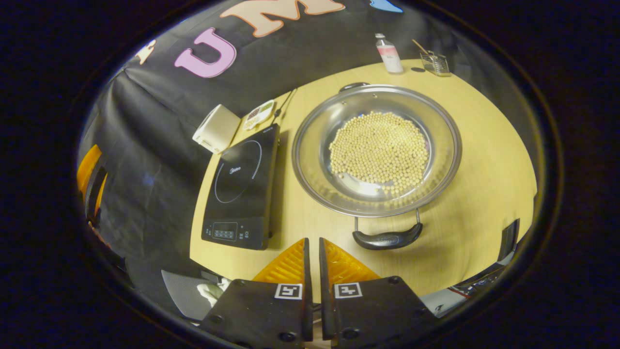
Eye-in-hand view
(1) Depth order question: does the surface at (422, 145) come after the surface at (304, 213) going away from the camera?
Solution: no
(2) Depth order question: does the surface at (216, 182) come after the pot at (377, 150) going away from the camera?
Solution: yes
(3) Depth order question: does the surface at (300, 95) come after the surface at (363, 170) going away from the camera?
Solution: yes
